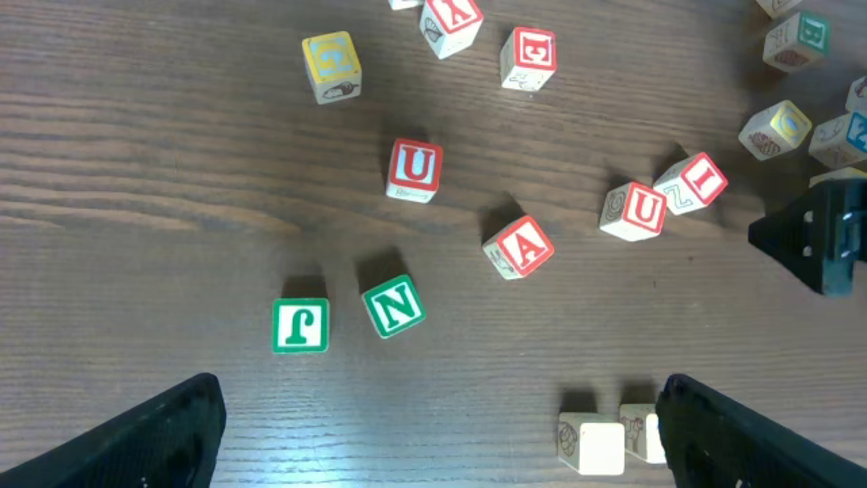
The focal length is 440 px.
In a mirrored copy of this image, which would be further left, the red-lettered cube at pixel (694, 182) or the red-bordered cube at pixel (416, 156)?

the red-lettered cube

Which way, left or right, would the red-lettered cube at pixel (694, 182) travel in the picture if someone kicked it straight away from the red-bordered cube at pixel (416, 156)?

right

